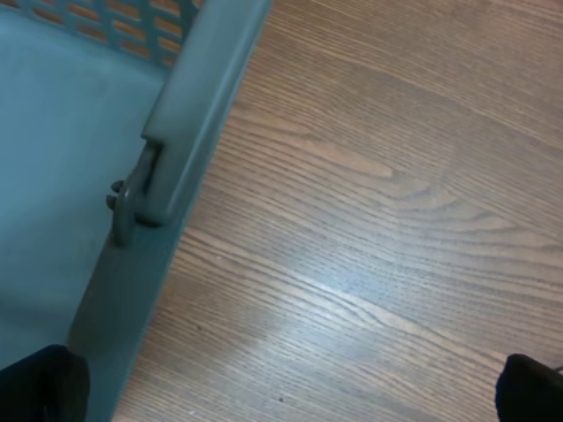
lens-to-pixel column 12, row 132 distance: 14.7 inches.
depth of pixel column 129, row 120: 15.2 inches.
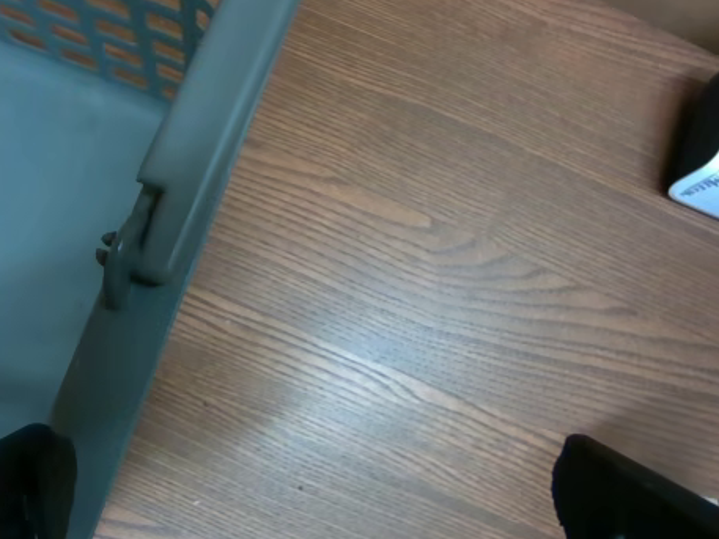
lens-to-pixel column 548, row 74 distance: 18.0 inches.
depth of pixel column 206, row 368: 14.2 inches.
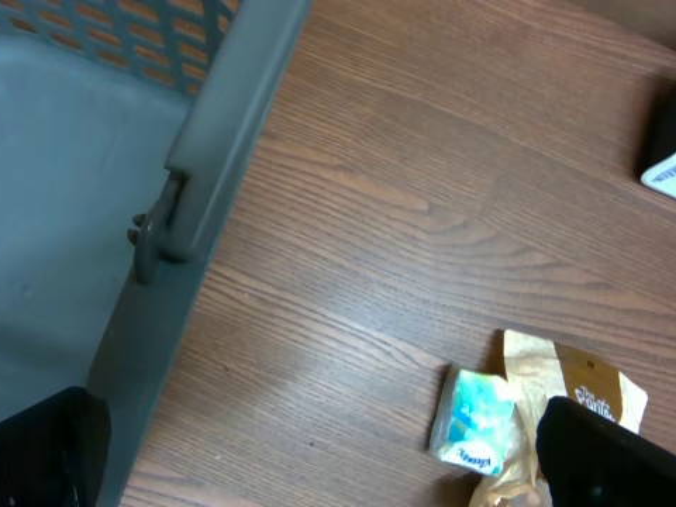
lens-to-pixel column 20, row 345 distance: 13.3 inches.
depth of pixel column 518, row 313: 16.1 inches.
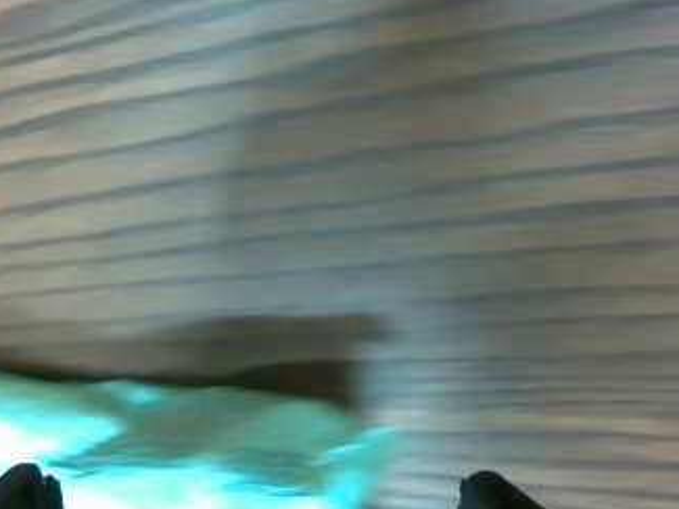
lens-to-pixel column 24, row 403 distance: 6.4 inches.
depth of pixel column 76, row 228: 6.2 inches.
